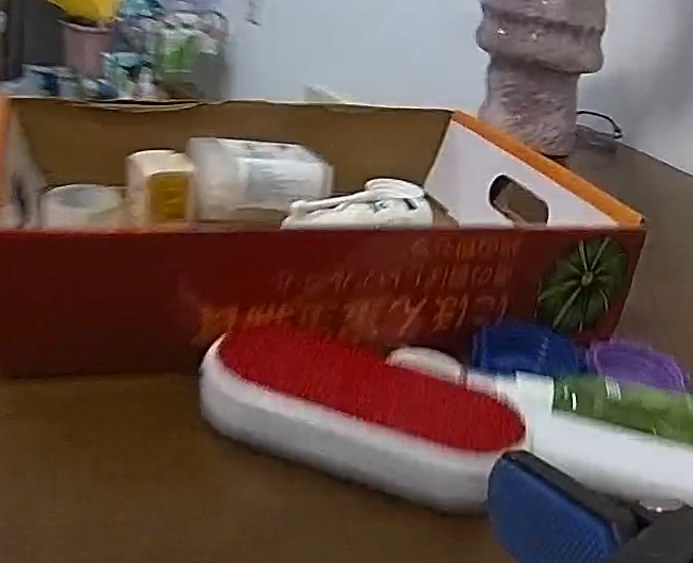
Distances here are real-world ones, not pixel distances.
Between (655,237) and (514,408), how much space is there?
37.1 cm

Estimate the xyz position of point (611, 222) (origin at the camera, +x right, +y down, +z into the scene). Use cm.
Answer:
(14.8, -3.2, 42.5)

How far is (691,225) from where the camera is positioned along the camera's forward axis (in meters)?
0.66

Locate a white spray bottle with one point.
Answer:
(367, 205)

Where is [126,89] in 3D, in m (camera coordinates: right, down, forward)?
(-0.647, -0.571, 2.255)

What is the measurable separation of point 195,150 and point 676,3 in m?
0.65

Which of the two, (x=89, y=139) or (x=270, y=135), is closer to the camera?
(x=89, y=139)

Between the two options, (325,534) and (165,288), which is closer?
(325,534)

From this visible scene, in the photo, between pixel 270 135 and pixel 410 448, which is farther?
pixel 270 135

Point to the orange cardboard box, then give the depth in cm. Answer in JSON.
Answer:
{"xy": [307, 298], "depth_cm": 34.0}

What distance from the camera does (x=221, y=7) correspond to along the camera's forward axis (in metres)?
2.22

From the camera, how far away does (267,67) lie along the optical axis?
1.96m

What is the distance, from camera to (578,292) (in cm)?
39.8

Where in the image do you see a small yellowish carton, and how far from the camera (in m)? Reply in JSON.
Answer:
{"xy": [160, 182], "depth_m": 0.456}

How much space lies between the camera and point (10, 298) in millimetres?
293

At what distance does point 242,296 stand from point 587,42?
0.56 m

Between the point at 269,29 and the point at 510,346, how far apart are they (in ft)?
5.63

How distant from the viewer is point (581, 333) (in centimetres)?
41.3

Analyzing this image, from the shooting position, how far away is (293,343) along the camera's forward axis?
1.048 feet

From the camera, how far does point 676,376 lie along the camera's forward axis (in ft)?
1.17
